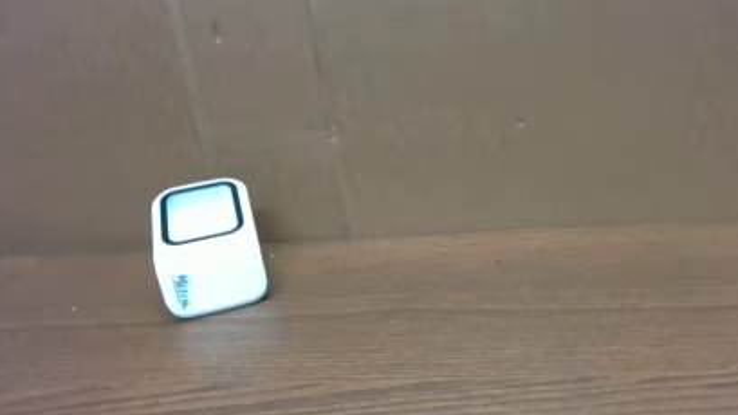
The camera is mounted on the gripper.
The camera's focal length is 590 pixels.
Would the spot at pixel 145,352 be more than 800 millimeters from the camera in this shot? no
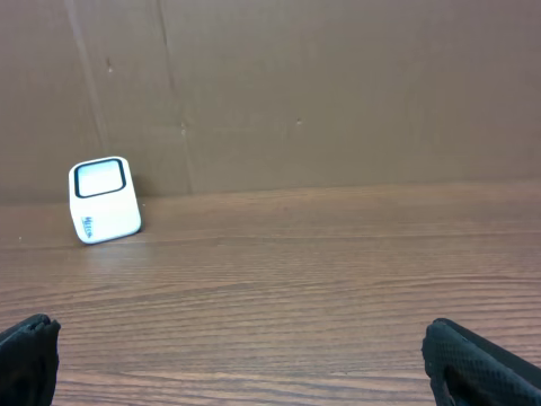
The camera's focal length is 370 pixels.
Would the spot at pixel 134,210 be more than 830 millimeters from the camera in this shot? no
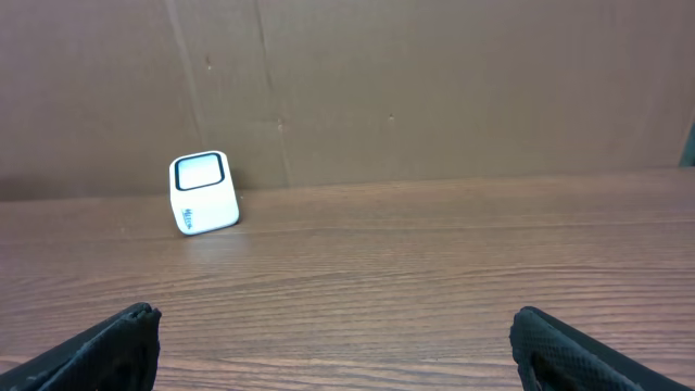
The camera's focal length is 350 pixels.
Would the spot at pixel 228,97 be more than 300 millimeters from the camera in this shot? yes
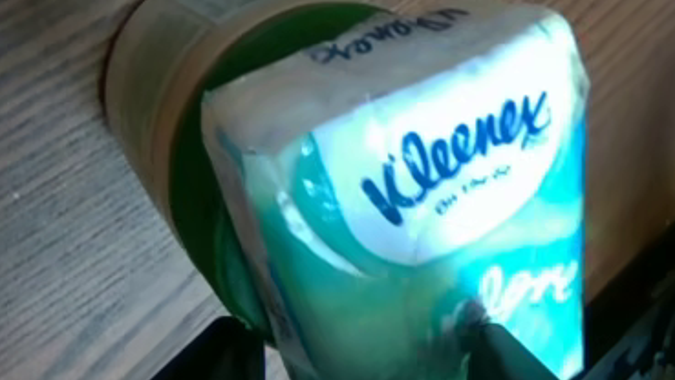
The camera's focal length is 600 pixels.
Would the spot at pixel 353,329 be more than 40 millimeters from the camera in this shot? yes
